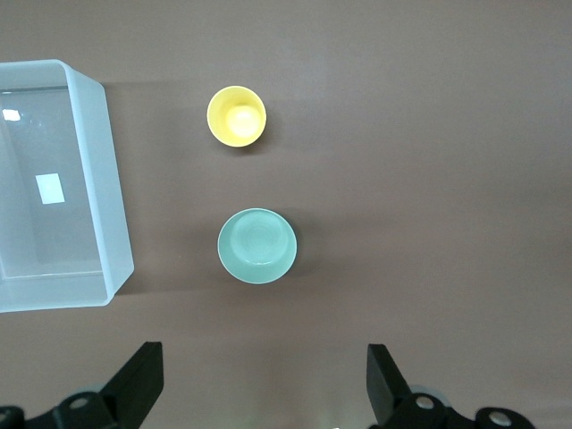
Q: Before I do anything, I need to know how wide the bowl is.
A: Around 12.8 centimeters, I'd say.
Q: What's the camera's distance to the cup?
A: 52.6 centimeters from the camera.
